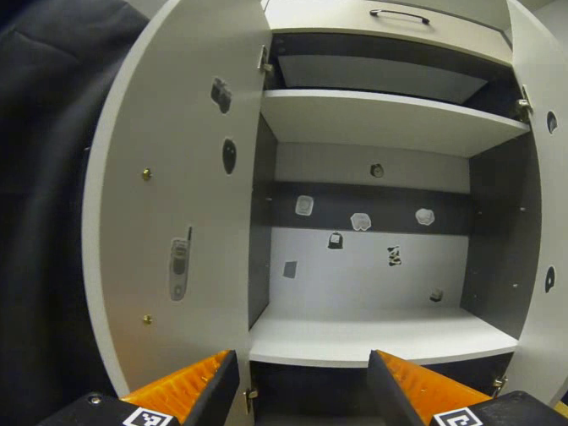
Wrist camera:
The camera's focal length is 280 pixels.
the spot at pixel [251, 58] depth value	297 millimetres
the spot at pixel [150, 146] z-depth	140 millimetres
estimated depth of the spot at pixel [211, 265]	233 millimetres
